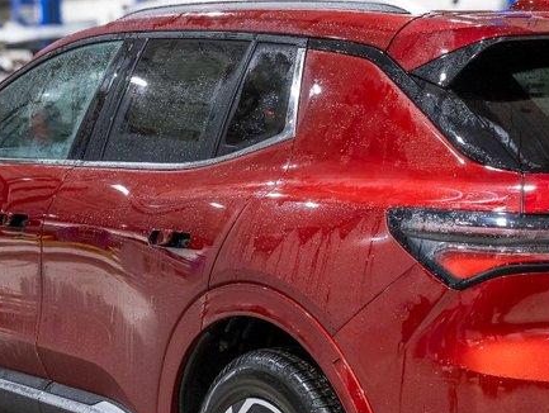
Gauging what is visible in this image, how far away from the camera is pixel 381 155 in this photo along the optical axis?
3.15 m

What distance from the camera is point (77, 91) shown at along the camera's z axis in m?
4.37

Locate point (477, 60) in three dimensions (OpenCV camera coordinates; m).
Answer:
(0.45, -0.33, 3.12)

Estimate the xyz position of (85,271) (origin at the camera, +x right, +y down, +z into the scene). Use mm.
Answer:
(-526, 184, 3955)

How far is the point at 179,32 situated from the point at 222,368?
102 centimetres

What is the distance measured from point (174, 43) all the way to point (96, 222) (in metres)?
0.57

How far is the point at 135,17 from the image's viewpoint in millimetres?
4374

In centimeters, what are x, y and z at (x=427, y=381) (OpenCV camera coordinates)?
(31, 36, 284)

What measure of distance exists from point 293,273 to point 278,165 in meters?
0.34

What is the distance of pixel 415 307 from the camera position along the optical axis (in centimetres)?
286

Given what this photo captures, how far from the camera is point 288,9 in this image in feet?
12.4

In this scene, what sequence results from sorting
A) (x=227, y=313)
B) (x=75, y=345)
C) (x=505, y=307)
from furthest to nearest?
(x=75, y=345), (x=227, y=313), (x=505, y=307)

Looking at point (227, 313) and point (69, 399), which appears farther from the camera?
point (69, 399)

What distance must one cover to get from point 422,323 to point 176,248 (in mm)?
933

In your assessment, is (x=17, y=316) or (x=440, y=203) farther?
(x=17, y=316)

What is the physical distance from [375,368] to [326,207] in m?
0.41

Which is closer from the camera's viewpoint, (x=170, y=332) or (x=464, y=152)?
(x=464, y=152)

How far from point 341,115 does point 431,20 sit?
0.31 m

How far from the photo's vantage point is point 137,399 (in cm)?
379

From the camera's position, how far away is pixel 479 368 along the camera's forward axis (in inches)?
109

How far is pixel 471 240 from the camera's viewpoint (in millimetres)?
2787

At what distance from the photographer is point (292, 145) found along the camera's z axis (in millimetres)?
3420

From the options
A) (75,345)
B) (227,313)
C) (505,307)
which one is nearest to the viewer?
(505,307)
